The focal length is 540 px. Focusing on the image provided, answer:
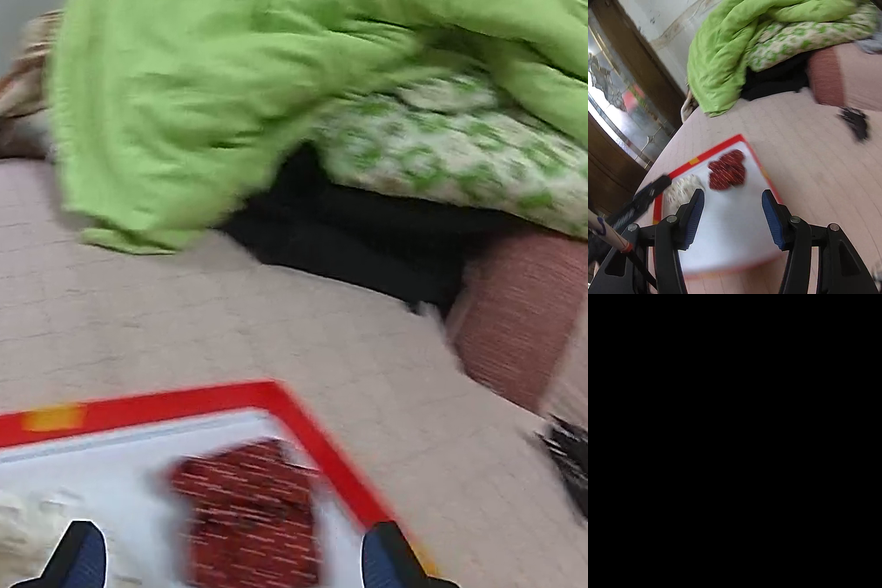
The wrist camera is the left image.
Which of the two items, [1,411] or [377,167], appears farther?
[377,167]

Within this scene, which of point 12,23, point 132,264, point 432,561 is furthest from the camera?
point 12,23

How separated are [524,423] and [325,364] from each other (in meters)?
0.21

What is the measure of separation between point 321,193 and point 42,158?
291 millimetres

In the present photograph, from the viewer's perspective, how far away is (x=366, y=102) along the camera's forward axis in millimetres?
503

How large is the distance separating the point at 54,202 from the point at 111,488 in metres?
0.31

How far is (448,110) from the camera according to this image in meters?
0.50

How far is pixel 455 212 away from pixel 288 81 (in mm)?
199

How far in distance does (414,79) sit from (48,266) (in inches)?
15.05

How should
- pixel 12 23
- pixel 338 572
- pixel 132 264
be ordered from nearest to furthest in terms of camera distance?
pixel 338 572
pixel 132 264
pixel 12 23

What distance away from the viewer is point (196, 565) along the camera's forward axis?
0.19 meters

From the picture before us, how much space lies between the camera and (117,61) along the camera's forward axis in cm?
42.2

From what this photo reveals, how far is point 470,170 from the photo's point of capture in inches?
18.21

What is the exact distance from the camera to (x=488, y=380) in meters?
0.51

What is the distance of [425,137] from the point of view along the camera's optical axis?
0.48 m

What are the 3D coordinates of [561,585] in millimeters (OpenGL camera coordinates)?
(186, -182, -286)

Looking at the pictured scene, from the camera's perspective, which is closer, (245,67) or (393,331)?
(245,67)

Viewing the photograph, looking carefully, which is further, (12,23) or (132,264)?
(12,23)

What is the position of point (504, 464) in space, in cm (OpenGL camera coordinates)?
(16.9, -12.6, -38.4)

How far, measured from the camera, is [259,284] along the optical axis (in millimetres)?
442

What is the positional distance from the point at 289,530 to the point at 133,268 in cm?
26.0

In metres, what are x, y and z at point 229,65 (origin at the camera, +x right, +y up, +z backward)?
(-0.047, 0.190, -0.410)

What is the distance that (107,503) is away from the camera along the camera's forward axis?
220 mm
